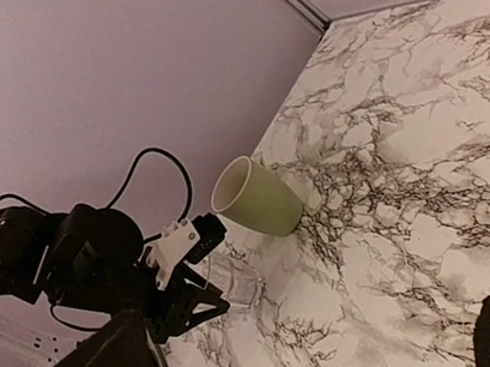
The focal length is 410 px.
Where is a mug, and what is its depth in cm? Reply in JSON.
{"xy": [256, 197], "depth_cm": 49.3}
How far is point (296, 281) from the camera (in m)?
0.474
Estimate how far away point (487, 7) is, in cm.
48.5
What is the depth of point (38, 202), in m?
0.627
